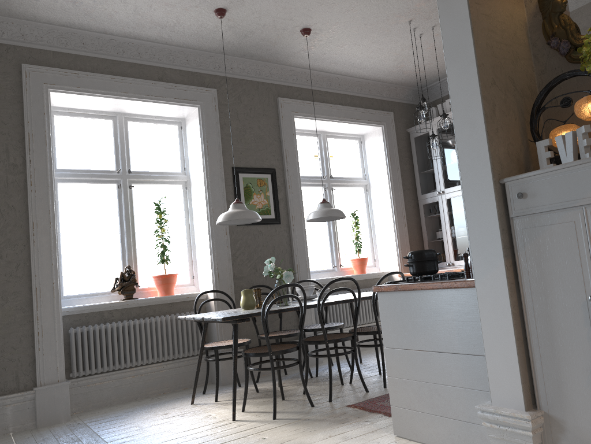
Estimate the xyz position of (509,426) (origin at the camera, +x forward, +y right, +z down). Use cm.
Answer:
(221, 83, 88)

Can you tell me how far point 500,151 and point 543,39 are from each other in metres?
0.69

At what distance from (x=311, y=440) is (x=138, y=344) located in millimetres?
2318

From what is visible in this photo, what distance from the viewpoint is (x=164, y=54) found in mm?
5038

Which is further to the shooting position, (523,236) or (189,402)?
(189,402)

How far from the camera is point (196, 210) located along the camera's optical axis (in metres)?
5.31

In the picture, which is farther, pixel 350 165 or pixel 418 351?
pixel 350 165

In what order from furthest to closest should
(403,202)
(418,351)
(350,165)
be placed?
(350,165) → (403,202) → (418,351)

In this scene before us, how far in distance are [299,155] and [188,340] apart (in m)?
6.34

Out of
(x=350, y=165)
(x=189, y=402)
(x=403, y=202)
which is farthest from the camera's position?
(x=350, y=165)

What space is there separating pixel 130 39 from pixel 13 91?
1.11 meters

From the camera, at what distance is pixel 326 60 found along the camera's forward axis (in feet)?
18.7

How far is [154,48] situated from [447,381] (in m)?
4.09

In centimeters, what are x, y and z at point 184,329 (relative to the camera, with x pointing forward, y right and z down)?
(492, -128, 104)

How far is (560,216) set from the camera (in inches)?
81.5

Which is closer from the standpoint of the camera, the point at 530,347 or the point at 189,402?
the point at 530,347

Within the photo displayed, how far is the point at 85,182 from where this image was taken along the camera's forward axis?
16.0 feet

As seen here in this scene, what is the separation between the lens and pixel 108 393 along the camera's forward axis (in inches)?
179

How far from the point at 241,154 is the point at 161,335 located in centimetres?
200

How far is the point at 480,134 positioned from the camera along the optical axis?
7.61 ft

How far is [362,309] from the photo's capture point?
6.22m

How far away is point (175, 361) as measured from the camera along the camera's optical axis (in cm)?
488

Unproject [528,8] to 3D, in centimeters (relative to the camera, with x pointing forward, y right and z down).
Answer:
(261, 107, -108)
